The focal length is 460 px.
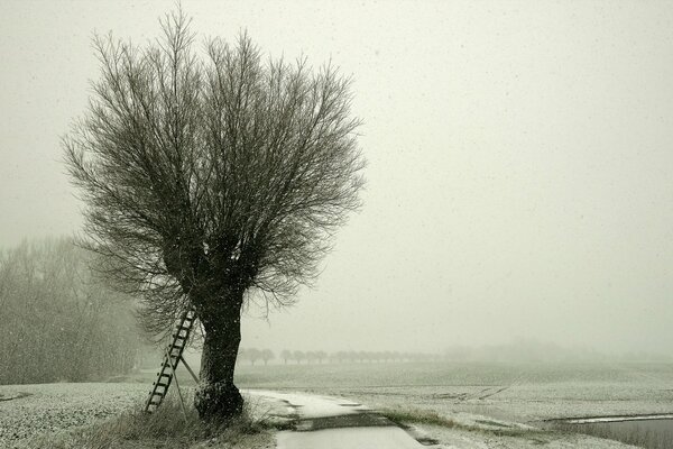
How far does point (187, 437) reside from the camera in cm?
1216

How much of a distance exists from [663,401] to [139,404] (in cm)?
3319

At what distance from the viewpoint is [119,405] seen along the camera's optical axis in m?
17.7

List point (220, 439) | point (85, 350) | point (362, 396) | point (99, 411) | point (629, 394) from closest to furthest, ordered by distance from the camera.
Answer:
point (220, 439) → point (99, 411) → point (362, 396) → point (629, 394) → point (85, 350)

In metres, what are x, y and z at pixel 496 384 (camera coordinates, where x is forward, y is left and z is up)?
(45.03, -15.69, -15.69)

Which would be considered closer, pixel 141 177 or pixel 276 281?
pixel 141 177

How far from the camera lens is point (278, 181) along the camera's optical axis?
14234 millimetres

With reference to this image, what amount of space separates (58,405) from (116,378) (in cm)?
3172

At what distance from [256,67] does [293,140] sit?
110 inches

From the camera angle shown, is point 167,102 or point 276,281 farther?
point 276,281

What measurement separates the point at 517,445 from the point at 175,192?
12534 millimetres

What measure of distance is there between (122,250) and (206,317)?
3.38m

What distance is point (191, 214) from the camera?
44.8ft

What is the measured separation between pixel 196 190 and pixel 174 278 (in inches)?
112

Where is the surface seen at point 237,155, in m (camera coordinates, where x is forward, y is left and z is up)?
(13.52, 2.93, 2.03)

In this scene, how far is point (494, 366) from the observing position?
75562 mm

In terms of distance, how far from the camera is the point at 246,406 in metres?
15.9

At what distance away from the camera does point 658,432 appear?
65.8 ft

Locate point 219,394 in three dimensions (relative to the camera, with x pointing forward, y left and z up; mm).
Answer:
(13852, 3540, -5132)

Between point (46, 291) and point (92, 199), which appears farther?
point (46, 291)

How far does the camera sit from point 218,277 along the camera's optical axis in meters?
13.9

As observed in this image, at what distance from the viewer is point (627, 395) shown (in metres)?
34.2

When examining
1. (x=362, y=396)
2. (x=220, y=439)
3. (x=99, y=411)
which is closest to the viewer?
(x=220, y=439)
